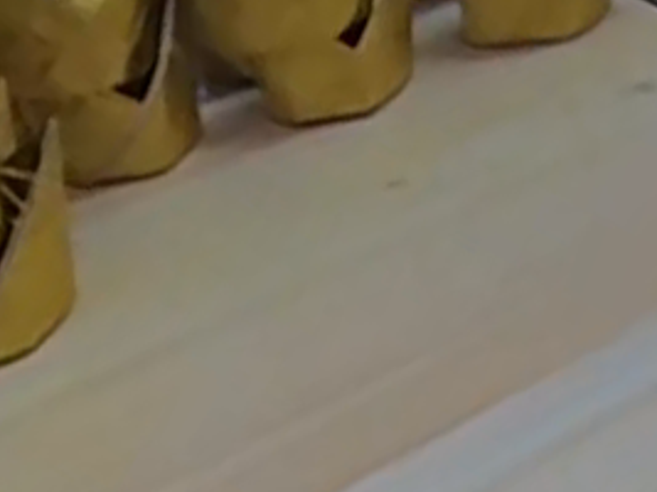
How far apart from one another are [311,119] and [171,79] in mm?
40

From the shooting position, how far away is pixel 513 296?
369 mm

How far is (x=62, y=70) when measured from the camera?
16.64 inches

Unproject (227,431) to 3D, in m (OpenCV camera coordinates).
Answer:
(-0.022, 0.041, 0.346)

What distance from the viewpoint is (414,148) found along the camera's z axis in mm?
429

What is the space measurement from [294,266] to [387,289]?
0.03 metres

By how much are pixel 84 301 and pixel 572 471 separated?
5.46 inches

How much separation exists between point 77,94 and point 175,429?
0.11 m

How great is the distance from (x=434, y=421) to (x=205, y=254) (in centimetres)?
9.3

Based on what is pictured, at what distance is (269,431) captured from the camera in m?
0.34

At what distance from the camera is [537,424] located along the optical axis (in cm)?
33.0

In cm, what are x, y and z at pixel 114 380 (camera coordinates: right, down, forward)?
(-4.9, 3.1, 37.1)

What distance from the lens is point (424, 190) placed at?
0.41 metres

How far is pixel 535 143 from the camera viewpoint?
1.385ft

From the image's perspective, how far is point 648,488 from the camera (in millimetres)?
308

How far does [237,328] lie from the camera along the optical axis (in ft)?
1.24

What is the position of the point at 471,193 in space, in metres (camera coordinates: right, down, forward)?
(0.038, -0.014, 0.408)
